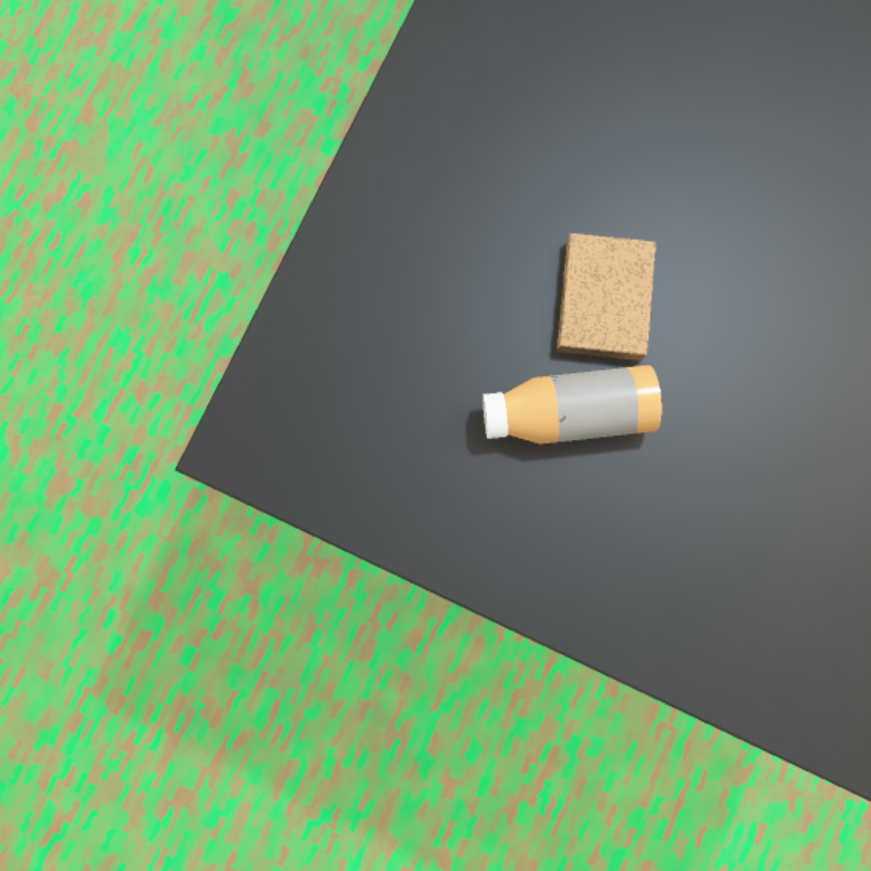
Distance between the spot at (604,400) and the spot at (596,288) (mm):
88
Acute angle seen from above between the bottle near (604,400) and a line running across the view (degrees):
6
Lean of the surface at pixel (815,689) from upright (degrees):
90
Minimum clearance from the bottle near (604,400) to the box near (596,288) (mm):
9
